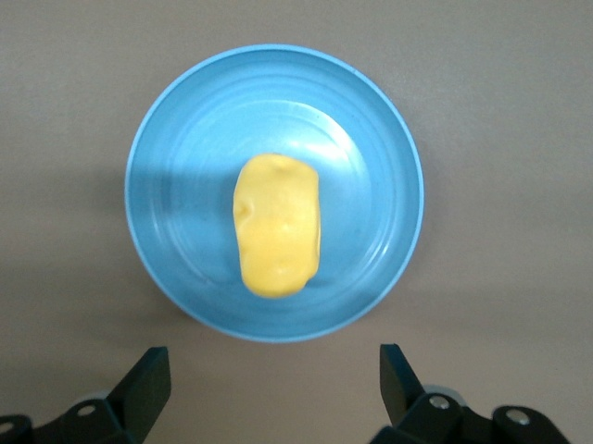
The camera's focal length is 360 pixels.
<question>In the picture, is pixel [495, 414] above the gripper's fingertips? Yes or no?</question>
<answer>no</answer>
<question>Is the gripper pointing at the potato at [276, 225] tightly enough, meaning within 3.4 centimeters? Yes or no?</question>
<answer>no</answer>
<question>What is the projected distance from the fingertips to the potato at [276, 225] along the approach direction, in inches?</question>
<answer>2.1</answer>
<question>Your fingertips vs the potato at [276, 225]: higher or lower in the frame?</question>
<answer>lower</answer>
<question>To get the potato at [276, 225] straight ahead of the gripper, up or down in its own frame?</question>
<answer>up</answer>
